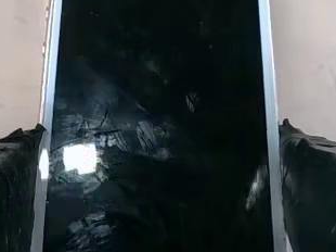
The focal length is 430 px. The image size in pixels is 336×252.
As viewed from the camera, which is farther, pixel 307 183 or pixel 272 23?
pixel 272 23

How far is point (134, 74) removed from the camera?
105mm

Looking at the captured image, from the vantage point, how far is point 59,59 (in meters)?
0.103

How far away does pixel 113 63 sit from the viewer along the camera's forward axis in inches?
4.12

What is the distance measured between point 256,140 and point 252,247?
2.4 cm

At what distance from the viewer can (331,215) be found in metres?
0.079

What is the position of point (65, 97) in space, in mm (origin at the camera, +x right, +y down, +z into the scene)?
(-24, -7, 101)

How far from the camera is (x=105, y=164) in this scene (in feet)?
0.317

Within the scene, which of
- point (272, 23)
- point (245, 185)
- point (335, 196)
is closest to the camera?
point (335, 196)

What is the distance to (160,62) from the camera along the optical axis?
107 mm

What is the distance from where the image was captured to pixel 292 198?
9.6 cm

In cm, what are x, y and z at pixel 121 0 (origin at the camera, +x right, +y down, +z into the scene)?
(-1.2, -3.2, 10.9)

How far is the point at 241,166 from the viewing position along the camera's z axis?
10.0 cm

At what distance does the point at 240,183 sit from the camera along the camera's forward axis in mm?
99

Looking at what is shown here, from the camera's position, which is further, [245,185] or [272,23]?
[272,23]

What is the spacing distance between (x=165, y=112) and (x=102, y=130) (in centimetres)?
1.6

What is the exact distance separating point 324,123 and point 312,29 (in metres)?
0.028

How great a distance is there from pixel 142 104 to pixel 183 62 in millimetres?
15

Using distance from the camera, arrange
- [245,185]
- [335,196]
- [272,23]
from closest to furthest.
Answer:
[335,196] < [245,185] < [272,23]

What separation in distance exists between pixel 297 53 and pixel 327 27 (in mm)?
13

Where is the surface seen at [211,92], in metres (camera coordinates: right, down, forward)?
(0.010, -0.008, 0.106)

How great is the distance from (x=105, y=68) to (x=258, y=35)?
4.0 centimetres
